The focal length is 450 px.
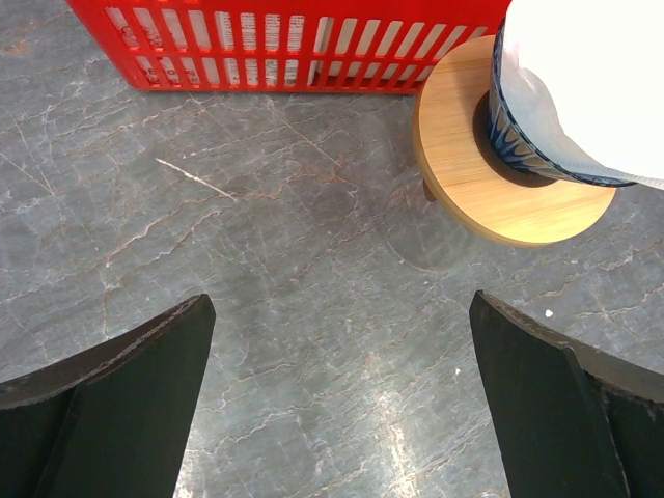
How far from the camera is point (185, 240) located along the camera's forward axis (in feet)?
1.106

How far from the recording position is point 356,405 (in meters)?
0.332

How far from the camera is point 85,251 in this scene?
1.060ft

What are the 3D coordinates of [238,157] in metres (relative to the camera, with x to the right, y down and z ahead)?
(-0.074, -0.073, 0.358)

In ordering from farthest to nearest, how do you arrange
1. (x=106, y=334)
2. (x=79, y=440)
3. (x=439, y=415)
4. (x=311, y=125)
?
(x=311, y=125) > (x=439, y=415) > (x=106, y=334) > (x=79, y=440)

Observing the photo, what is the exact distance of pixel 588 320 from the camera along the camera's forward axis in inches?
14.96

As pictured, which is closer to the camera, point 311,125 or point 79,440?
point 79,440

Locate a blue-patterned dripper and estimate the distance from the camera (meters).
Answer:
(523, 140), 0.177 meters

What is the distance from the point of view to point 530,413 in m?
0.101

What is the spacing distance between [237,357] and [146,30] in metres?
0.222

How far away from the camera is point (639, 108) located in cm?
15.6

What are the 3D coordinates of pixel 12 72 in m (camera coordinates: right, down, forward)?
(-0.239, -0.133, 0.342)

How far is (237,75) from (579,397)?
320 mm

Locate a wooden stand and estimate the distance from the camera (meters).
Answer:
(502,202), 0.225 meters

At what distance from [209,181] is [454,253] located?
20.7cm

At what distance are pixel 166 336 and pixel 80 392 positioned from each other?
3.5 cm

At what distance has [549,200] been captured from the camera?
230 millimetres

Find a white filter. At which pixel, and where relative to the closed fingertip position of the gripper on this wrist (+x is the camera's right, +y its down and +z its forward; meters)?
[616,83], offset (0.099, -0.079, 0.007)

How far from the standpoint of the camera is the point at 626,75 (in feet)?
0.519

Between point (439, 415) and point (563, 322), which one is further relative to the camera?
point (563, 322)
